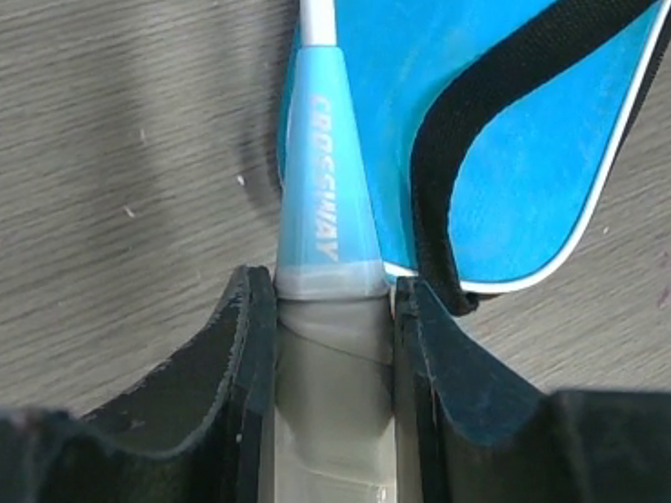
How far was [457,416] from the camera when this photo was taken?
0.077 m

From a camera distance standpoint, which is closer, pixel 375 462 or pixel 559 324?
pixel 375 462

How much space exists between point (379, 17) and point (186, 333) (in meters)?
0.112

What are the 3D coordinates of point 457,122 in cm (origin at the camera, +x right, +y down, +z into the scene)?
(3.3, -3.6, 19.3)

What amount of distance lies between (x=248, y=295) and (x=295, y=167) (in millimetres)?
26

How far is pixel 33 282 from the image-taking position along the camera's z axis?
20.7 centimetres

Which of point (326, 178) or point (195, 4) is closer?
point (326, 178)

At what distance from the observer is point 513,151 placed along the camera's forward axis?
212mm

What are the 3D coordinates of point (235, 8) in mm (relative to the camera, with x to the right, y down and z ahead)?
(-30, -74, 212)

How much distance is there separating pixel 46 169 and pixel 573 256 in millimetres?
187

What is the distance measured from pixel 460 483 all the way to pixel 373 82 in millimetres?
156

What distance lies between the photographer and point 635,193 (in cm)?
27.6

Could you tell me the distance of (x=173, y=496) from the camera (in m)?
0.053

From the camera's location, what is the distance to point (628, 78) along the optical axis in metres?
0.220

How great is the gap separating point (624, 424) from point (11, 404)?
0.210 meters

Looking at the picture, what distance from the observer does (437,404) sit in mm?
83

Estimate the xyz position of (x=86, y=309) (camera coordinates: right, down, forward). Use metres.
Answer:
(-0.073, 0.017, 0.214)

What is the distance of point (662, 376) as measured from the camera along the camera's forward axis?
29.7 cm

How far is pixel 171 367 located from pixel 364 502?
0.057 m

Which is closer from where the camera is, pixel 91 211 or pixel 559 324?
pixel 91 211

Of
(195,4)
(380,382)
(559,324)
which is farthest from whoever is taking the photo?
(559,324)

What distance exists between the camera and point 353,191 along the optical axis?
0.138m

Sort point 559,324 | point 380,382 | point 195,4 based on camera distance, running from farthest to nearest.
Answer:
point 559,324
point 195,4
point 380,382
